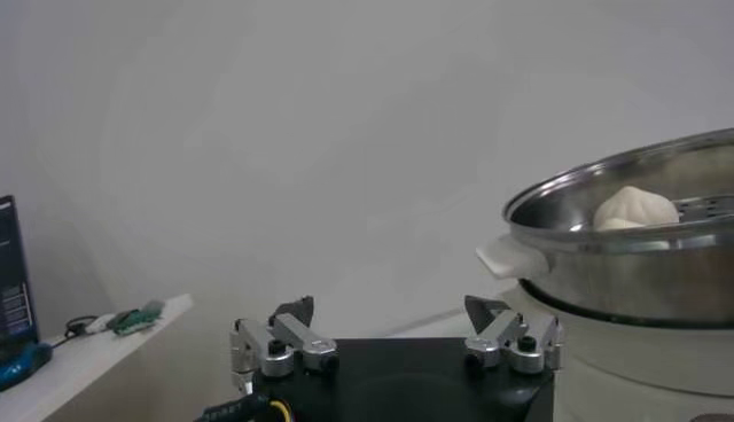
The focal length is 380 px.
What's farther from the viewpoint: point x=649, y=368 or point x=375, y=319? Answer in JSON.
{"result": "point x=375, y=319"}
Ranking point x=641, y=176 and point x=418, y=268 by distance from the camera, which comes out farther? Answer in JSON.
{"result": "point x=418, y=268"}
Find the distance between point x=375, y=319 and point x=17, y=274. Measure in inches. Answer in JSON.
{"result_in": 23.6}
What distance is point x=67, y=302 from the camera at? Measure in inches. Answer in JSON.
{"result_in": 28.5}
